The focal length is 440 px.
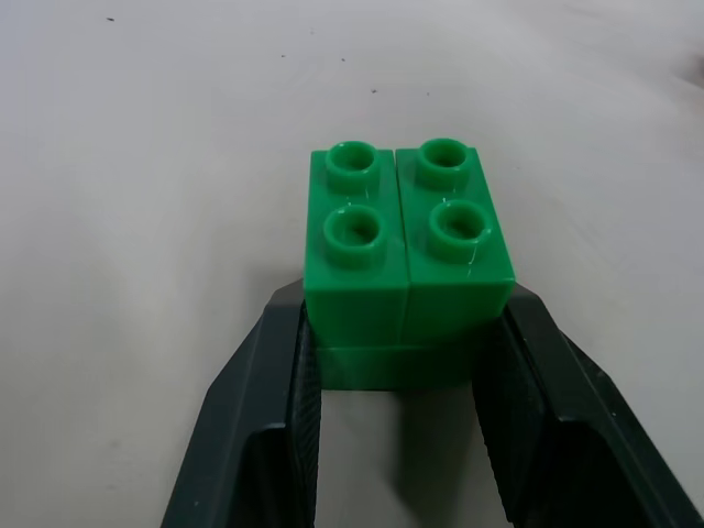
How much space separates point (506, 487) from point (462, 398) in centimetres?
1.9

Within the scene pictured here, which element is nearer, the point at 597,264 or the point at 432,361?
the point at 432,361

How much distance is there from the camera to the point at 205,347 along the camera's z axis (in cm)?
9.5

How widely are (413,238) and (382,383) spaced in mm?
31

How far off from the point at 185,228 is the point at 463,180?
0.251 ft

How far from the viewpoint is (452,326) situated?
0.075 metres

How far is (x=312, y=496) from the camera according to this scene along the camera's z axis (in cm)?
7.5

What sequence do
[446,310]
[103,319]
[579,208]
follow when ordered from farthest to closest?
[579,208]
[103,319]
[446,310]

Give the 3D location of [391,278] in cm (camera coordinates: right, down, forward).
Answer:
(0.6, 0.2, 6.8)

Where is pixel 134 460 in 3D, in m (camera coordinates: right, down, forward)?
(-0.041, 0.037, 0.080)

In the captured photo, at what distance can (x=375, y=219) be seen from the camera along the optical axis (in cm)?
7.1

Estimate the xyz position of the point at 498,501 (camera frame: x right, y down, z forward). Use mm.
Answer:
(26, 43, 77)

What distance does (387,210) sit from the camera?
0.077 m

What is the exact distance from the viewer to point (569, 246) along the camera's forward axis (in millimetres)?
121

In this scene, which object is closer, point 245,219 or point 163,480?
point 163,480

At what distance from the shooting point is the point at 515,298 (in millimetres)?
78

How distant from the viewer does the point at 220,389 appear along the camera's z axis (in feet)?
0.215

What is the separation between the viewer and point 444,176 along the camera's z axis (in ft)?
0.256

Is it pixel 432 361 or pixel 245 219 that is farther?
pixel 245 219

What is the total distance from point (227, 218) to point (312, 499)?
0.076 meters

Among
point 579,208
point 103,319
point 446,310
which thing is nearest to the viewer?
point 446,310

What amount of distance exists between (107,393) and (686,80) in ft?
0.813

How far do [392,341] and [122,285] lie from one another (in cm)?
6.9
